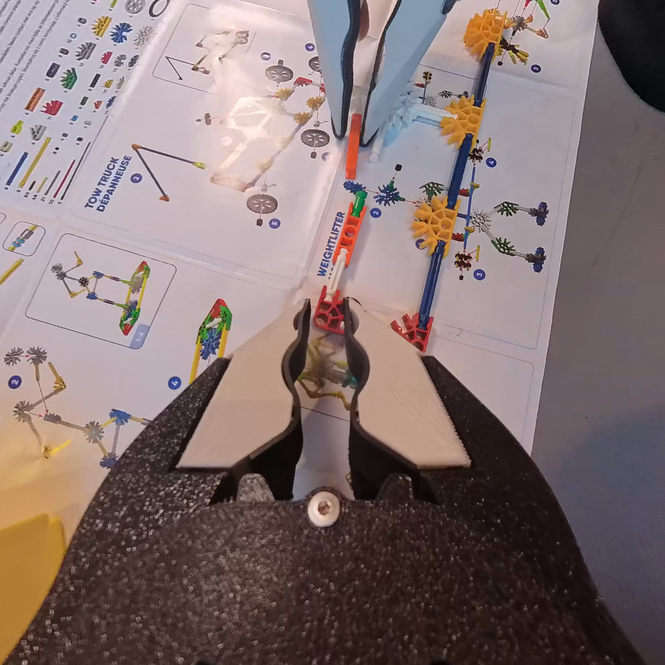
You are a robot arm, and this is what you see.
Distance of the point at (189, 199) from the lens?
0.169 meters
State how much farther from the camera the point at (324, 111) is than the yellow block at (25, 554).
0.080 meters
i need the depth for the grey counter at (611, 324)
0.160 meters
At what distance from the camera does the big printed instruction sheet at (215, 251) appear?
0.163 meters
